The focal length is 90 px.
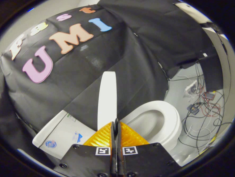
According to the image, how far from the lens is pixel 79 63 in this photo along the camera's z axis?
25.93 inches

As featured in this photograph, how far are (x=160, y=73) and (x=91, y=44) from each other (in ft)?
2.91

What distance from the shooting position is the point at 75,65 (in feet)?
2.11

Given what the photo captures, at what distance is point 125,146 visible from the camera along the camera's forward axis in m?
0.07

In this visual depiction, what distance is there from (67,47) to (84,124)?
0.79 metres

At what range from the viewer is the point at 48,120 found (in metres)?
0.52

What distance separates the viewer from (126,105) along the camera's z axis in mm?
817

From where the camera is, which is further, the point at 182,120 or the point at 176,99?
the point at 176,99

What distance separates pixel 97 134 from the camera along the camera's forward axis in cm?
9.3

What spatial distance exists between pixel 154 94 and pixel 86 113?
2.497 ft

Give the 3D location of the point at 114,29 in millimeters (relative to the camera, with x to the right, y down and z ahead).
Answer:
(-28, -781, 780)

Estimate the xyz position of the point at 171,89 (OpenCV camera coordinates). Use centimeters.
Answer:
(73.3, 0.4, 101.7)

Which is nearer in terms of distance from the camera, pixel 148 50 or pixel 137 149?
pixel 137 149

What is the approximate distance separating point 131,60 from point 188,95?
768mm

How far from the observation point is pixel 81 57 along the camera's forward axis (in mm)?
660

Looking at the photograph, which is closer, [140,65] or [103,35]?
[103,35]

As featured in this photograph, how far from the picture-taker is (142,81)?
893 mm
